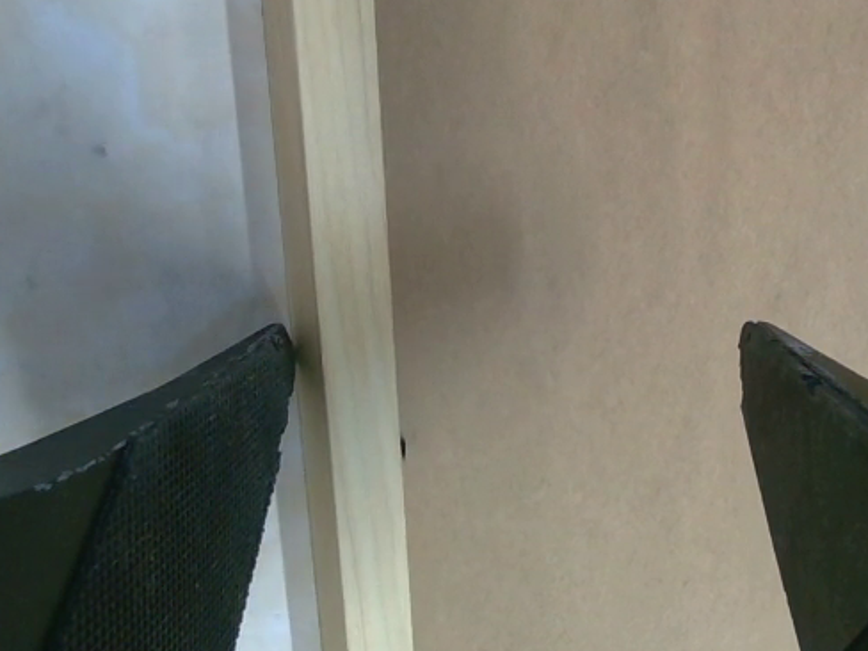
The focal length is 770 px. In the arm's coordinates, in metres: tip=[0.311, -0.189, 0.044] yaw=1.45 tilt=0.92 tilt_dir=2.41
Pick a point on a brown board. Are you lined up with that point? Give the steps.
Brown board: at (710, 29)
Going straight down, the gripper lands at: (443, 316)
Error right in the picture ≈ 0.084 m
Error up in the picture ≈ 0.068 m
Picture right, in the arm's axes = (cos(yaw), sin(yaw)) = (cos(1.45), sin(1.45)) = (0.121, 0.993)
Picture up, in the arm's axes = (-sin(yaw), cos(yaw)) = (-0.993, 0.121)
Move = error right * picture right + error up * picture up = 0.084 * (0.121, 0.993) + 0.068 * (-0.993, 0.121) = (-0.057, 0.092) m
Target = tip + move = (0.311, -0.189) + (-0.057, 0.092) = (0.254, -0.097) m
Distance to move = sqrt((-0.057)^2 + 0.092^2) = 0.108 m
Lined up (within 0.02 m)? 0.108 >= 0.02, so no
